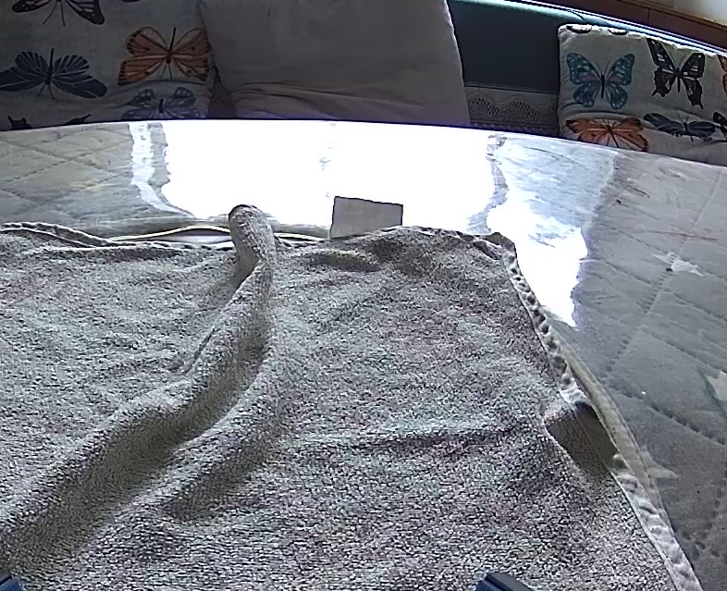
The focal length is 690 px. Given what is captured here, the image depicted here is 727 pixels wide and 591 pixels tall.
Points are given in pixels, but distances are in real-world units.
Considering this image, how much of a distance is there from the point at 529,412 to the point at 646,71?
5.933 ft

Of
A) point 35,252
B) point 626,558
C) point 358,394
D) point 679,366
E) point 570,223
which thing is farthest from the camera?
point 570,223

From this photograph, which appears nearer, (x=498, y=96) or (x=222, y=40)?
(x=222, y=40)

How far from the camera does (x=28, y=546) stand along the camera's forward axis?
144 mm

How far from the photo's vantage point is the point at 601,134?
1.706 metres

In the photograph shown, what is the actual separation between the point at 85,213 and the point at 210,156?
0.104 metres

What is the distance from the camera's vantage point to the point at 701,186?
19.29 inches

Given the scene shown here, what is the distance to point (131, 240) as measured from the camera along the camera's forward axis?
303 mm

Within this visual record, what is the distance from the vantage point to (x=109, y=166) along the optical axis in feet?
1.275

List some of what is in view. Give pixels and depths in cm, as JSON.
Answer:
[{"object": "grey towel", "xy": [231, 446], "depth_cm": 18.4}]

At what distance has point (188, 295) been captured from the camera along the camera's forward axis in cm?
26.3

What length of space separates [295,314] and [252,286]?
0.019 m

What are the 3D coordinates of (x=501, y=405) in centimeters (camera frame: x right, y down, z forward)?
(4.5, 3.4, 21.9)

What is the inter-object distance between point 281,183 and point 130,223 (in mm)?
93

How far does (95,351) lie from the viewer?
22.3cm

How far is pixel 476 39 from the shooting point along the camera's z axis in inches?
67.32

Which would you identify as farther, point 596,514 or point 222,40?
point 222,40

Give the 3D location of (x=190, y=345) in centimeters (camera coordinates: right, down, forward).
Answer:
(-5.9, 1.7, 23.2)
